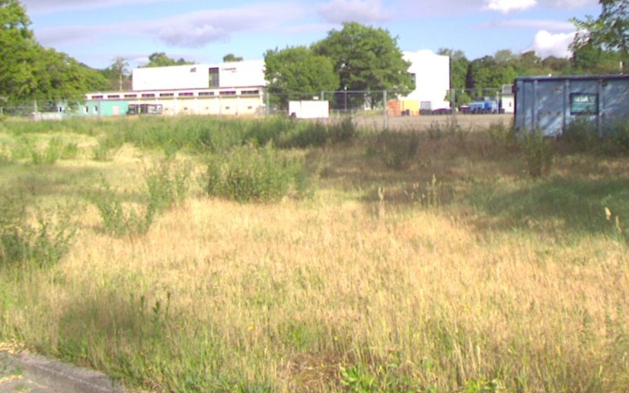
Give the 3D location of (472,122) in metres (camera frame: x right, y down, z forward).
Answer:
(3.70, -1.70, 17.64)

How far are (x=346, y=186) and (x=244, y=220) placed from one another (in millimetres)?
3860

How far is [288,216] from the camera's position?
9777 mm

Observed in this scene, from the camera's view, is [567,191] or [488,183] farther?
[488,183]

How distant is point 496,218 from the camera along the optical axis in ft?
28.3

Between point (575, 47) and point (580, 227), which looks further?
point (580, 227)

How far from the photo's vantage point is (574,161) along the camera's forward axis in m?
14.9

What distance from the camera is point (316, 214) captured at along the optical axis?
9732 millimetres

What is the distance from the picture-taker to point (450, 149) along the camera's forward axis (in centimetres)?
1655

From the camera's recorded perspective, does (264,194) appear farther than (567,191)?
Yes

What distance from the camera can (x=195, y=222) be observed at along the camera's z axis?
9.53m

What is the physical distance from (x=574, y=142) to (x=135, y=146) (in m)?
13.9

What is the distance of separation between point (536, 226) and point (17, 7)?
51.0 m

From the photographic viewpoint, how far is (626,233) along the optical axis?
7.22m

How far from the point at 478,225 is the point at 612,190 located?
241 centimetres

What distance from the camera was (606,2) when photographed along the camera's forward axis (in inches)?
395

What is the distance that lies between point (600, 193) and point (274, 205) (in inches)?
170

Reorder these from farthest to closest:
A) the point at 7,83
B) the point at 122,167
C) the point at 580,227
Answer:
the point at 7,83 → the point at 122,167 → the point at 580,227

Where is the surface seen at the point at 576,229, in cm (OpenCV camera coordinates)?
(271, 32, 794)

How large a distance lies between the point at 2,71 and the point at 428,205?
50.0 m

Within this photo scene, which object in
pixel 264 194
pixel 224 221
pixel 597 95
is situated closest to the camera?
pixel 224 221

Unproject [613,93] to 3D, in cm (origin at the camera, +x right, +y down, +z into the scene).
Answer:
(665, -223, 1666)

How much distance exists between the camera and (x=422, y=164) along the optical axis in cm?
1518
